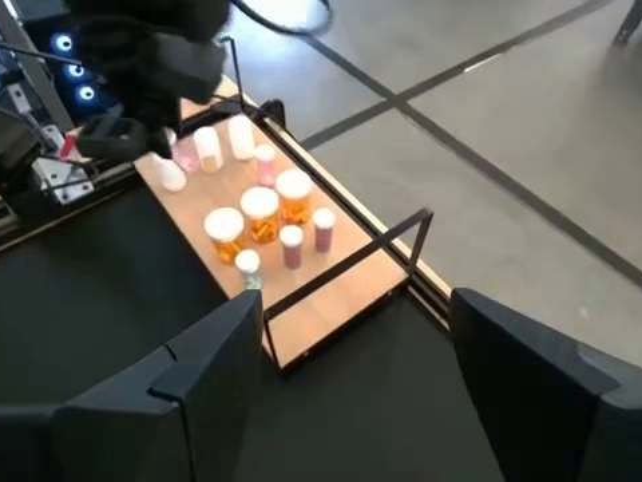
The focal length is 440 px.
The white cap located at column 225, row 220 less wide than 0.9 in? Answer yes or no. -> No
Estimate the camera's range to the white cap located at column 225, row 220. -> 20.3 in
